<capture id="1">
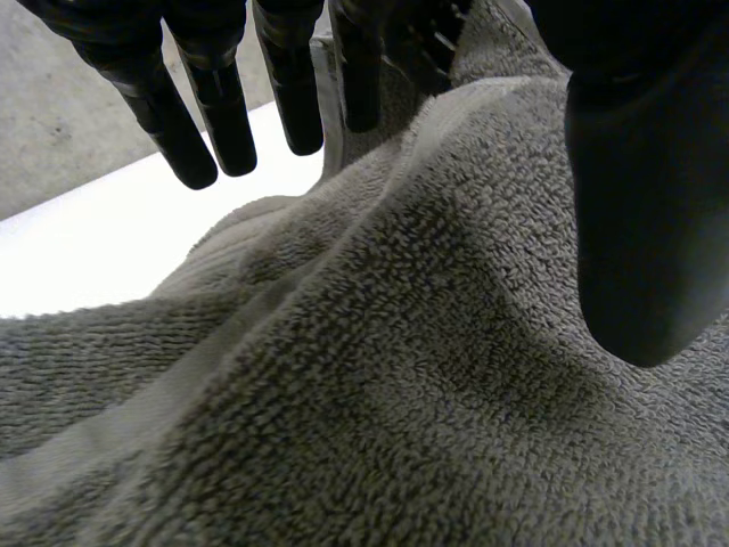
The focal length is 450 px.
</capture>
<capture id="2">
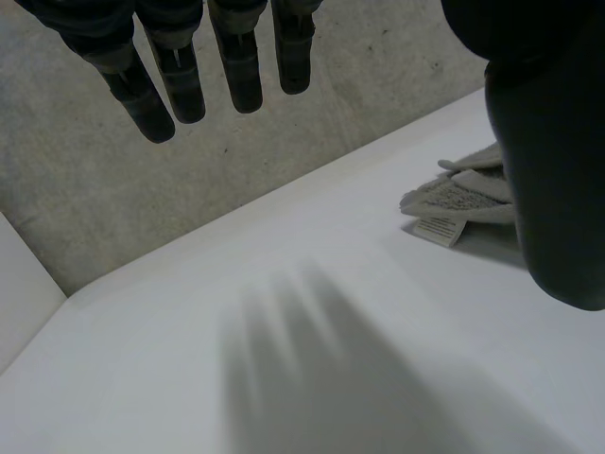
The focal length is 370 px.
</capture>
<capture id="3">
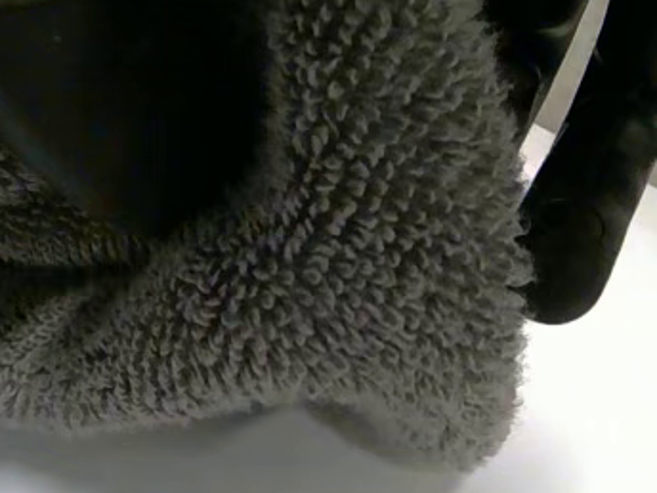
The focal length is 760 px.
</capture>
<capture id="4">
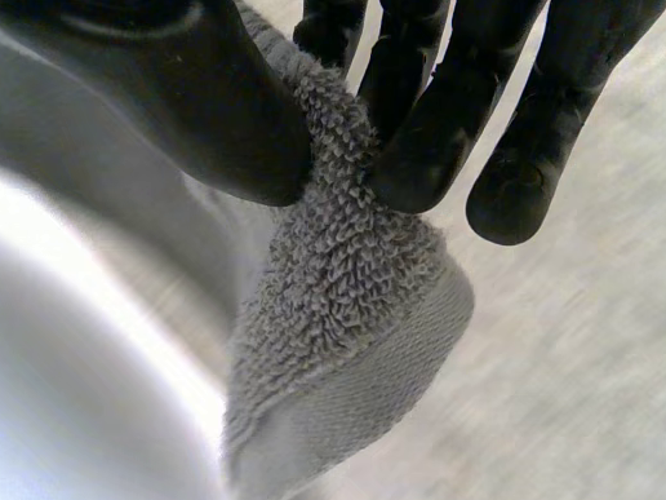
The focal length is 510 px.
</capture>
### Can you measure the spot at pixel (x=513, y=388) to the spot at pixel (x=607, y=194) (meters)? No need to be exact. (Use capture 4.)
0.23 m

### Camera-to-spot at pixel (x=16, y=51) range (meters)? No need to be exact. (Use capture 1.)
0.56 m

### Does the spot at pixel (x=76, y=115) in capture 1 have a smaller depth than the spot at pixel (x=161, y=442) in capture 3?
No

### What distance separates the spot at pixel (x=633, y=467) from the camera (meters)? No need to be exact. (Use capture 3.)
0.24 m

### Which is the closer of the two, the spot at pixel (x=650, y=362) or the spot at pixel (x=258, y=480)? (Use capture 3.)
The spot at pixel (x=258, y=480)

